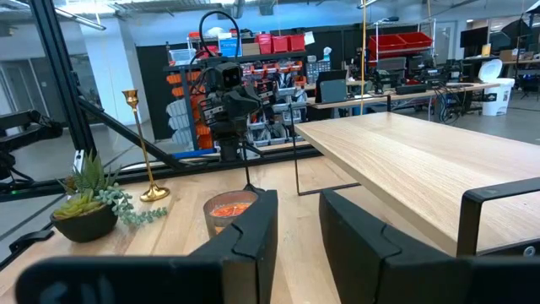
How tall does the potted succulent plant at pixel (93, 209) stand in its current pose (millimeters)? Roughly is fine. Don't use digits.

One hundred twenty millimetres

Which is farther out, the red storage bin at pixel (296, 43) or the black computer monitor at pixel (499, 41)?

The black computer monitor

